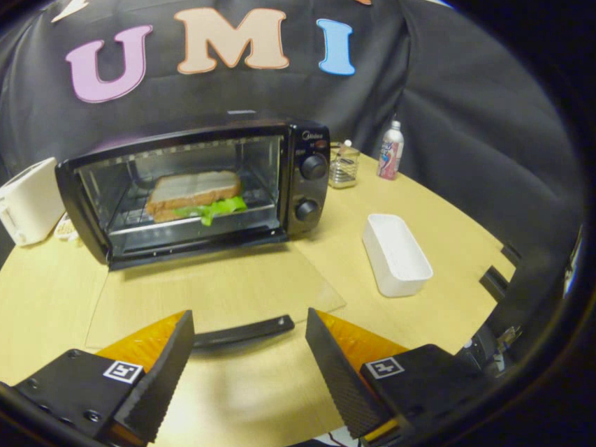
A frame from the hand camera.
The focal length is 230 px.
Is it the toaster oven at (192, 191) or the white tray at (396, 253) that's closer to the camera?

The toaster oven

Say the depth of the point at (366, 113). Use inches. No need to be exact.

32 in

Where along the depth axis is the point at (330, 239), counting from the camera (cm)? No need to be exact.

37 cm

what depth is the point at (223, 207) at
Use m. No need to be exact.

0.27 m

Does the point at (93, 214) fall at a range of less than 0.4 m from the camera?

Yes

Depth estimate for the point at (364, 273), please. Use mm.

316 mm

